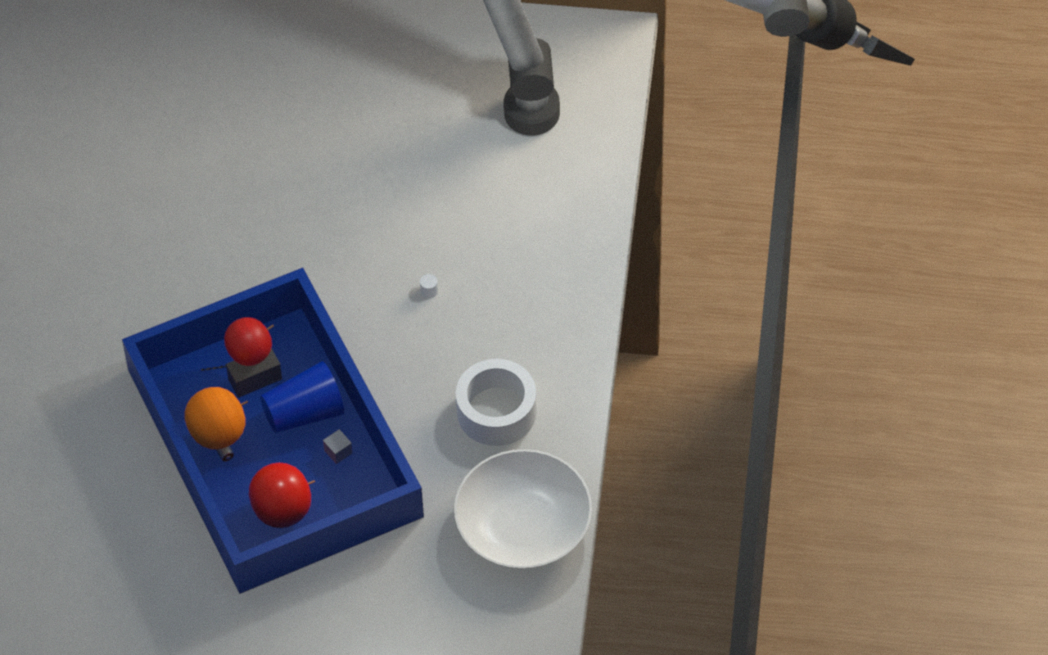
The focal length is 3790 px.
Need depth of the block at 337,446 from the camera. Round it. about 493 centimetres
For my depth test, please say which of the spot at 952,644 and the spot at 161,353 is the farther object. the spot at 952,644
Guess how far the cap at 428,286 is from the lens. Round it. about 507 centimetres
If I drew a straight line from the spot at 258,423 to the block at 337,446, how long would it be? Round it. about 12 centimetres
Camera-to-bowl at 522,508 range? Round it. about 490 centimetres
